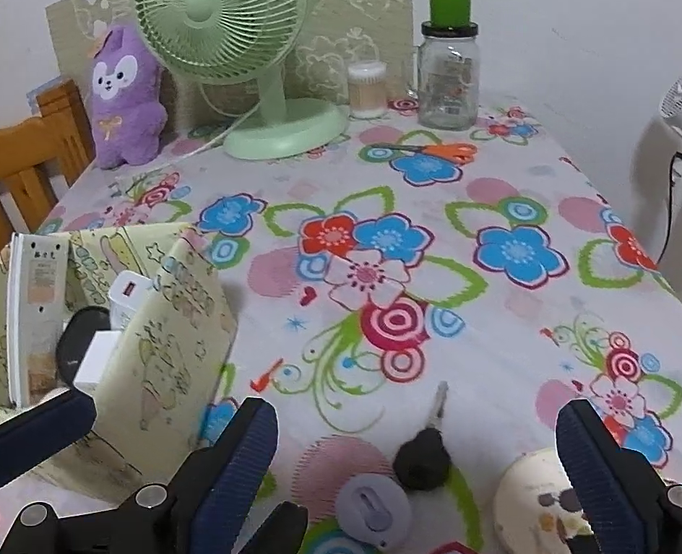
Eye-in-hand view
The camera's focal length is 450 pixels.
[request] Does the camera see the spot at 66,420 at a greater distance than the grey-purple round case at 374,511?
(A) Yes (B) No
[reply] B
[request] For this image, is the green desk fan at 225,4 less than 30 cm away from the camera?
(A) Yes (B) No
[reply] B
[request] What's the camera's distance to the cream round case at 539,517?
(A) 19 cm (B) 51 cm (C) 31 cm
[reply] A
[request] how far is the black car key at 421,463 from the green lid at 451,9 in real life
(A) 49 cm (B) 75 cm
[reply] A
